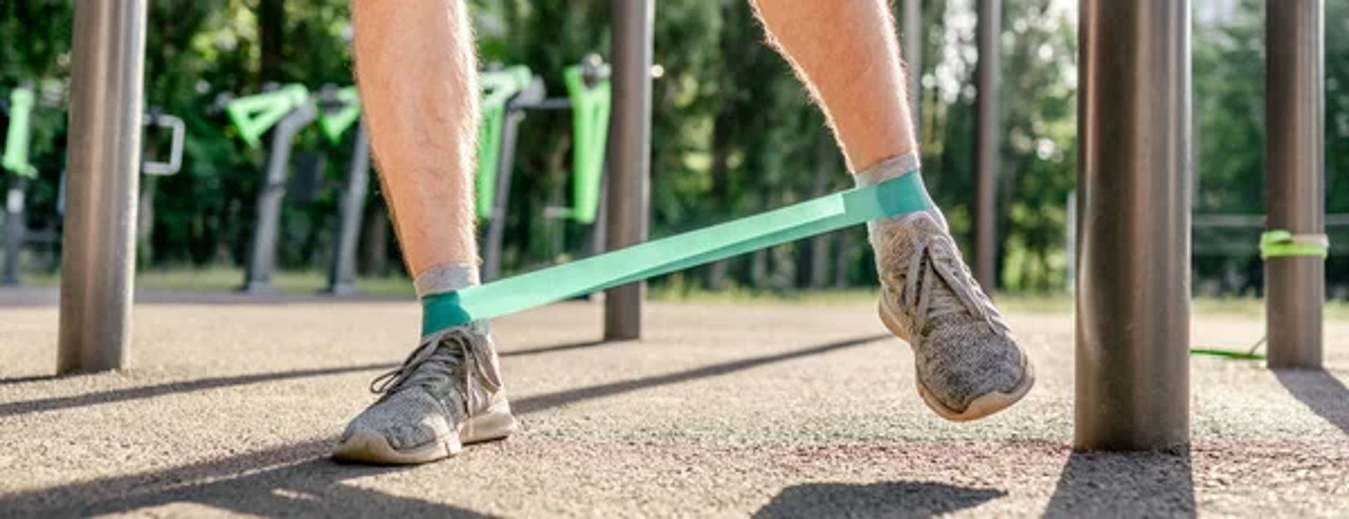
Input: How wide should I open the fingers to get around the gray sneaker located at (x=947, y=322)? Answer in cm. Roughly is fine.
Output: 11
